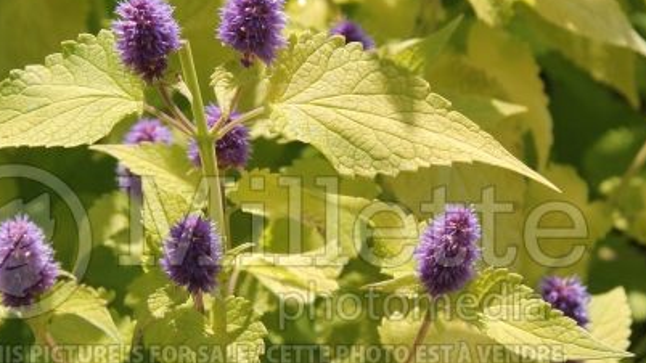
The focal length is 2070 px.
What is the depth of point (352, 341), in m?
0.722
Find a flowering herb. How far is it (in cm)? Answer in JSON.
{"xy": [21, 262], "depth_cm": 61.9}
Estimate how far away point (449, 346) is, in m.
0.684
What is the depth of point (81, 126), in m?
0.597
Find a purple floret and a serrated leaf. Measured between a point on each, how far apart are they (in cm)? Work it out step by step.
Purple floret: at (449, 251), depth: about 60.6 cm
Serrated leaf: at (372, 114), depth: about 59.9 cm
Difference across the image: about 4.6 cm
Depth difference = 60.6 - 59.9 = 0.7 cm
Straight-line distance = sqrt(difference across the image^2 + depth difference^2) = sqrt(4.6^2 + 0.7^2) = 4.7 cm
